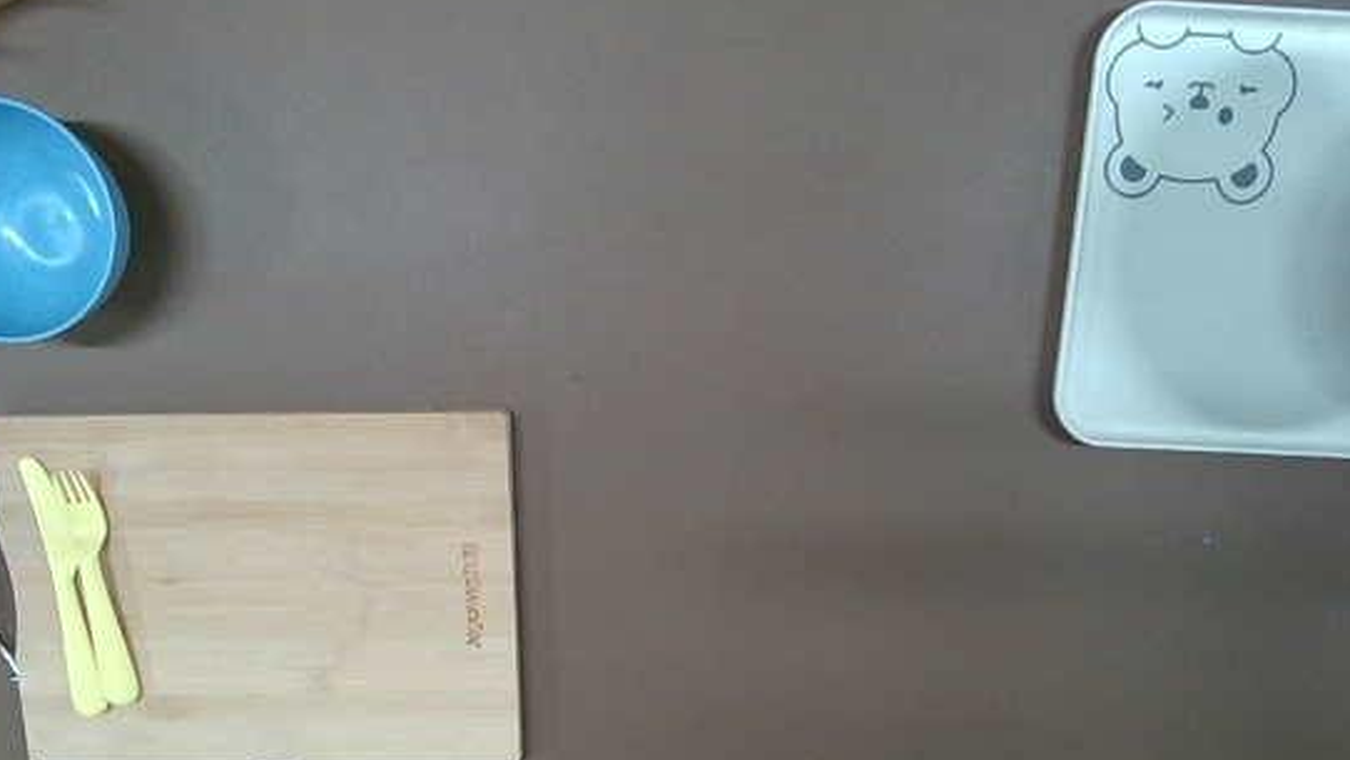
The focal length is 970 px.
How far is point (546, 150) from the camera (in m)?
0.583
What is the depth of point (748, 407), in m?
0.613
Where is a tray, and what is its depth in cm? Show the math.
Location: (1219, 332)
Edge pixels: (1246, 453), (1267, 7)
Size in pixels = sqrt((1267 - 1246)^2 + (453 - 7)^2) = 446 px
True size ≈ 27.0 cm
Distance from the camera = focal length * true size / size in pixels = 970 * 27.0 / 446 = 58.7 cm
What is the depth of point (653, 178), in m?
0.587
